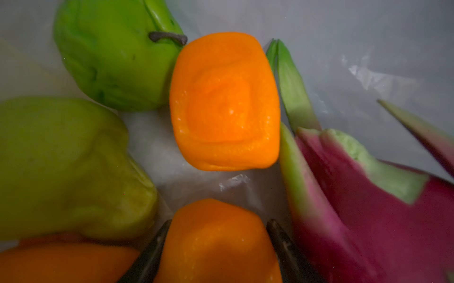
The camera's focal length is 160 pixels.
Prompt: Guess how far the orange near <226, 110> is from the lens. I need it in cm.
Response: 6.9 cm

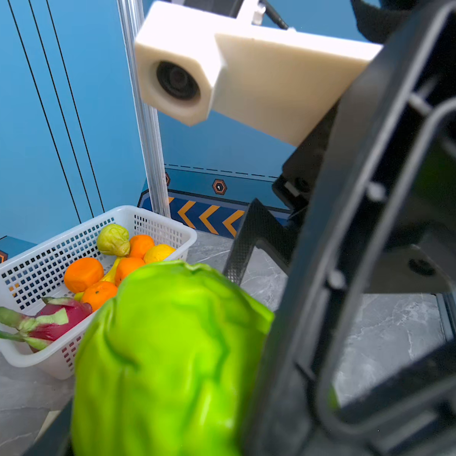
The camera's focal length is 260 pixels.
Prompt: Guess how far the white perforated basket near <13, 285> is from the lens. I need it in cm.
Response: 49.3 cm

